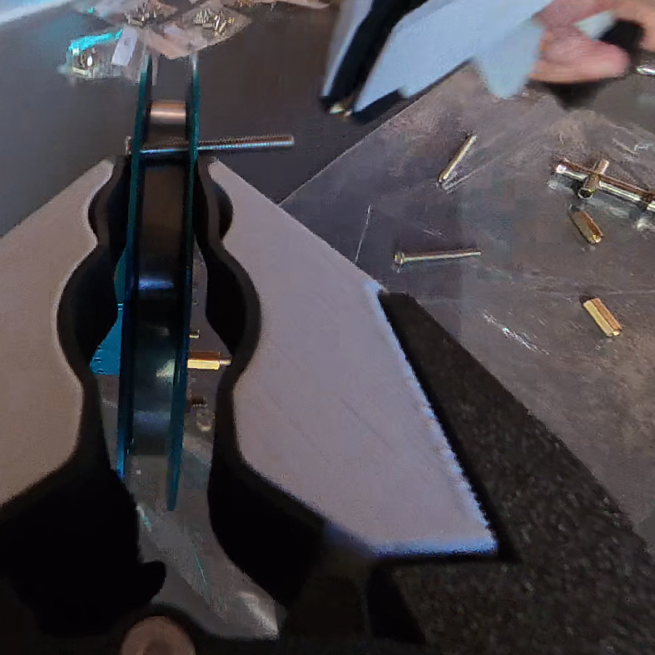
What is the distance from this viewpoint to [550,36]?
263 mm

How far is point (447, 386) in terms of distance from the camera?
88 millimetres

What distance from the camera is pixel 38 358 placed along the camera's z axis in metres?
0.08

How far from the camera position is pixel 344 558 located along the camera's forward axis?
70mm

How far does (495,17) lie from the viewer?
0.623ft

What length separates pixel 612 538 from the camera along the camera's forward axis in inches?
3.01
